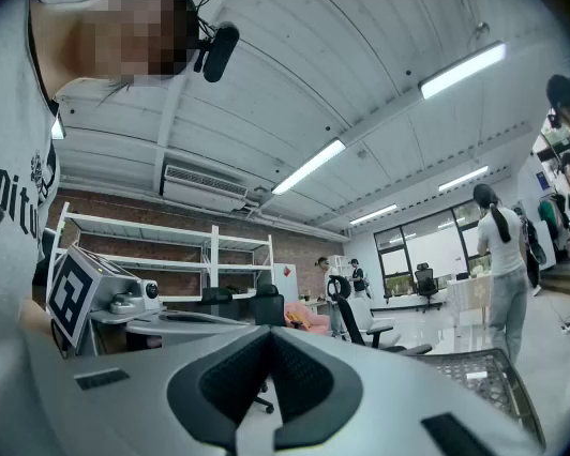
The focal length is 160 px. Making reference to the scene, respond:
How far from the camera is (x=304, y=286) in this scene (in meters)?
3.636

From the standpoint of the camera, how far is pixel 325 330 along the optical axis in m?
1.906

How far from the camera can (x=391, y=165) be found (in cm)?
249.4

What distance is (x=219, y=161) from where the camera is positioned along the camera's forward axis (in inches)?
81.29

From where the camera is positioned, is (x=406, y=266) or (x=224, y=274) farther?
(x=406, y=266)

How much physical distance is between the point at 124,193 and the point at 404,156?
4.389 meters

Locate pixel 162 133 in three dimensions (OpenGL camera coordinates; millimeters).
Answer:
(-1223, 1006, -1281)

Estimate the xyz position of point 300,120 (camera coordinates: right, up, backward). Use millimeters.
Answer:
(189, 1213, -1669)

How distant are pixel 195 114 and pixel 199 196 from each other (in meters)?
1.171

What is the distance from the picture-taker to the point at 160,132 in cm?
126.1

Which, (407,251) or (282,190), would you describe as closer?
(282,190)

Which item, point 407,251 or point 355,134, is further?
point 407,251

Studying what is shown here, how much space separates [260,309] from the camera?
76.08 inches

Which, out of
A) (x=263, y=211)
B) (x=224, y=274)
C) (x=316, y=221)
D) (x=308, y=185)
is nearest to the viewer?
(x=224, y=274)

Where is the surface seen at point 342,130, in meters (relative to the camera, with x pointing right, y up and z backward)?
(0.713, 1.210, -1.819)

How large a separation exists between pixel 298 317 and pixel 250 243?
1.342 meters

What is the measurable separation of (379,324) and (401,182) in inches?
106.99

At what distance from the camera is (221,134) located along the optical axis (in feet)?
5.534

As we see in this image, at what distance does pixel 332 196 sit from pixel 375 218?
7.210 feet

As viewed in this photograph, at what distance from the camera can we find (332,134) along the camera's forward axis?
1876mm

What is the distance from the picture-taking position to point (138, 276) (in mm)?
1610

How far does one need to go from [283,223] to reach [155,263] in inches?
96.87

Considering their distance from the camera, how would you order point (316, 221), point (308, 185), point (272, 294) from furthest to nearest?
point (316, 221), point (308, 185), point (272, 294)
